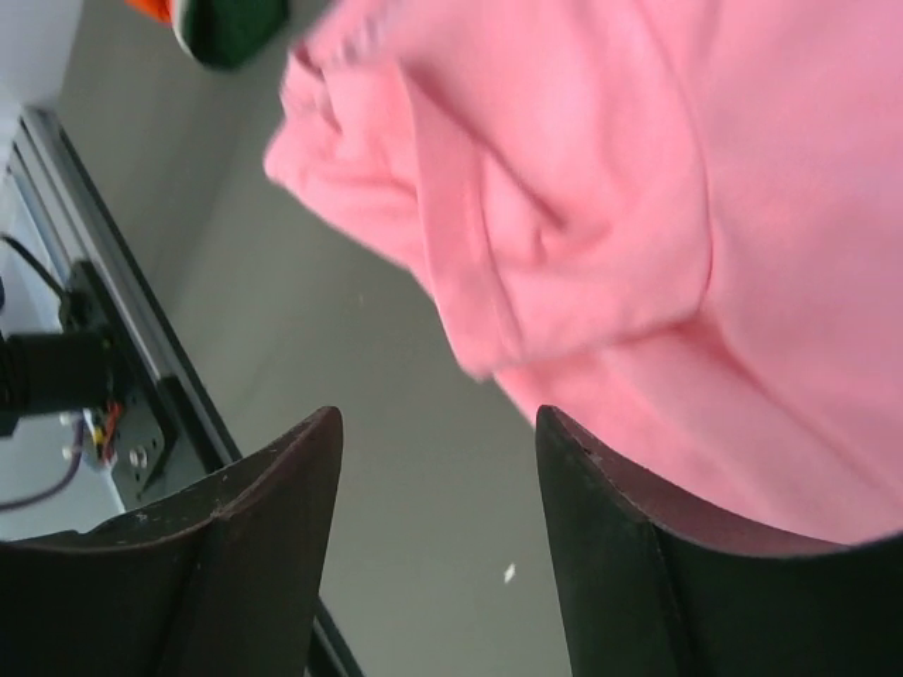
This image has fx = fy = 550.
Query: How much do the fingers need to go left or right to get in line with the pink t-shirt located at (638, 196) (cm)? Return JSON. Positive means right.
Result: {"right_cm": 6.5}
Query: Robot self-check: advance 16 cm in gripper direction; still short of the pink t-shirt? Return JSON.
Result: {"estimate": false}
